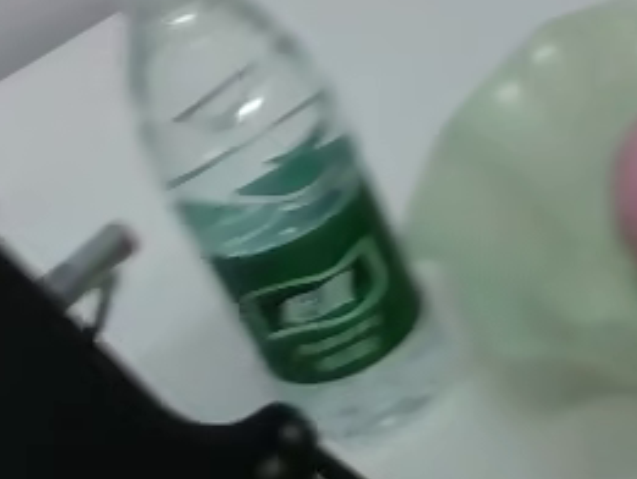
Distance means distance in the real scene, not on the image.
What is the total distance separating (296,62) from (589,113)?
135mm

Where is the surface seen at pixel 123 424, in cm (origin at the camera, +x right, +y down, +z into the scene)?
(-4.1, 3.8, 30.9)

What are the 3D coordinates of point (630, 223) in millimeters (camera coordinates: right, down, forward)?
(96, -5, 451)

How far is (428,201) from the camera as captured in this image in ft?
1.538

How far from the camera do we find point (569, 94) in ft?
1.701

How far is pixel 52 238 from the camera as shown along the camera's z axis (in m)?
0.679

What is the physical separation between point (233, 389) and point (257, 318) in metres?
0.083

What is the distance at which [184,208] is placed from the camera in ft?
1.437

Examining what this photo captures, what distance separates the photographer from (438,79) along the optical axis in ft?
2.162

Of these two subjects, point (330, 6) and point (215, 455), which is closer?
point (215, 455)

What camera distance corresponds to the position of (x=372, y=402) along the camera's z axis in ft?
1.525

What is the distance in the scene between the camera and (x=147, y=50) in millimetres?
419

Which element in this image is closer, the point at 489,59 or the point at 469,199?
the point at 469,199

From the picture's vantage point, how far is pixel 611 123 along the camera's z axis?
20.43 inches

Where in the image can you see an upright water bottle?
(272, 208)

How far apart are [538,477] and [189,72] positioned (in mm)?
154

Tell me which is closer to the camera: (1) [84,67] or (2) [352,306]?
(2) [352,306]

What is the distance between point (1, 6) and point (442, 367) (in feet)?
1.559
